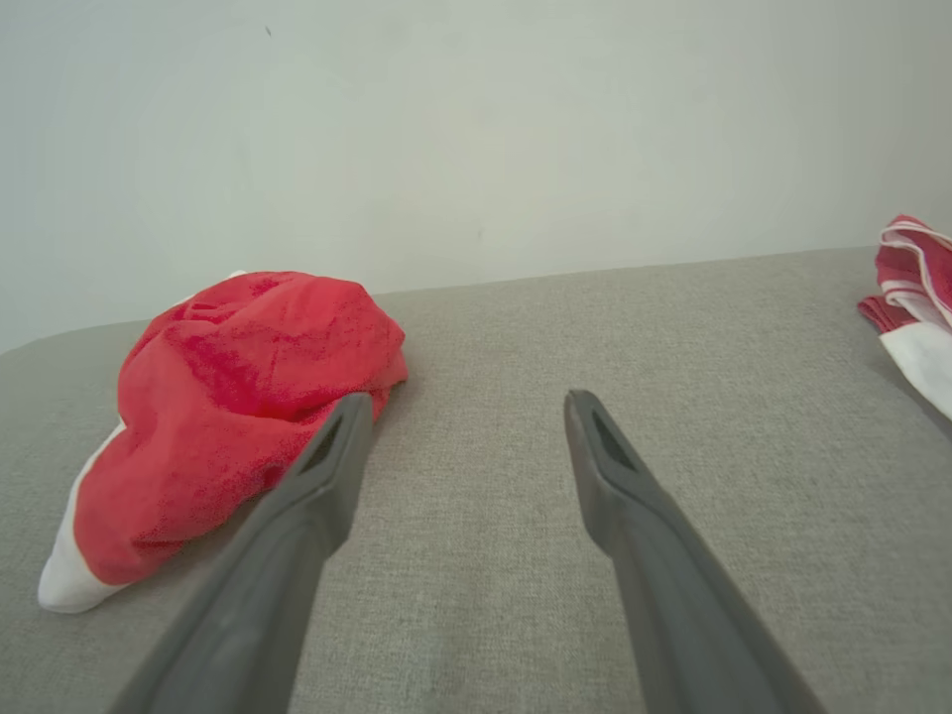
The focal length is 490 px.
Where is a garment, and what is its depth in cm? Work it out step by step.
Location: (244, 363)
Edges: (66, 505), (369, 296)
Span in pixels = √((369 - 66)² + (505 - 296)²) = 368 px
True span ≈ 16.2 cm
Depth = focal length · true span / span in pixels = 490 · 16.2 / 368 = 21.6 cm
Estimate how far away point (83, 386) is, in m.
0.372
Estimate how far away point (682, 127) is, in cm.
49.7
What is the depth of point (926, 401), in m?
0.222
